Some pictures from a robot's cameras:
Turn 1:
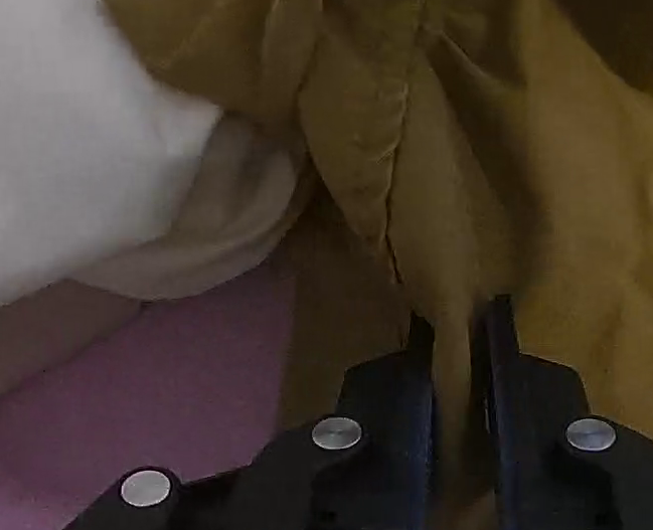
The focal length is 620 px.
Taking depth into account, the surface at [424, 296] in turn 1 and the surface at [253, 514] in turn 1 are 5.4cm apart.
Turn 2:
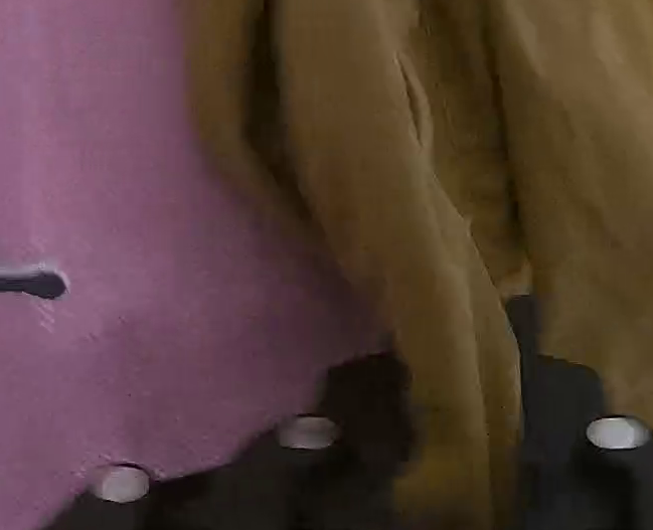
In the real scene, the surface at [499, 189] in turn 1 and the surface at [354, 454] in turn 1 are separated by 7.0cm, point to point.
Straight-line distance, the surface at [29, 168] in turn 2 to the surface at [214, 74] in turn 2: 5.0cm.
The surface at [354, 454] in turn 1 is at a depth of 7.9cm.
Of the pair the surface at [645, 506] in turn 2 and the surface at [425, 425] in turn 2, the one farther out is the surface at [425, 425] in turn 2.
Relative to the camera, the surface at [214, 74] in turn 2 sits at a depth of 14.0cm.
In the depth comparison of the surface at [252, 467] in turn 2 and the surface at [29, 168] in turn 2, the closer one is the surface at [252, 467] in turn 2.
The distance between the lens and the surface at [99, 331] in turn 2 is 13.4cm.
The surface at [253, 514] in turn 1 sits 7.0cm from the camera.
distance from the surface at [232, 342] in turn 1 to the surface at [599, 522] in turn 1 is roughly 12.0cm
